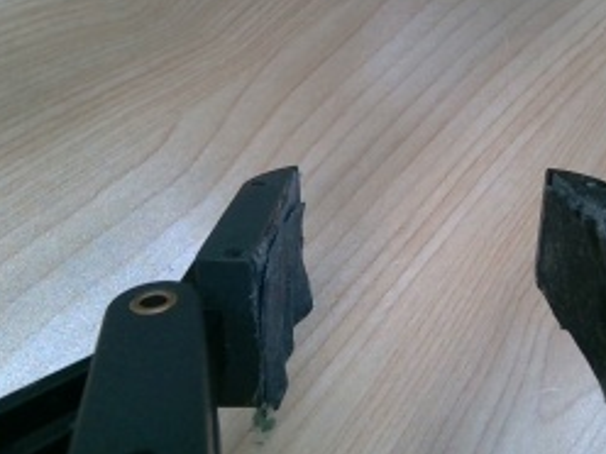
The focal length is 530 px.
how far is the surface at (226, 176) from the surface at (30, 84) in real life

5.8 cm

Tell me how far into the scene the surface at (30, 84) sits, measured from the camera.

15.2 cm

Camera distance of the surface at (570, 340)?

14.9 cm

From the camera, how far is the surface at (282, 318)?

9.4 cm

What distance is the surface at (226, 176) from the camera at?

15.1 cm

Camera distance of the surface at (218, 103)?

15.9 cm

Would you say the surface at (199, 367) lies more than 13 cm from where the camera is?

no

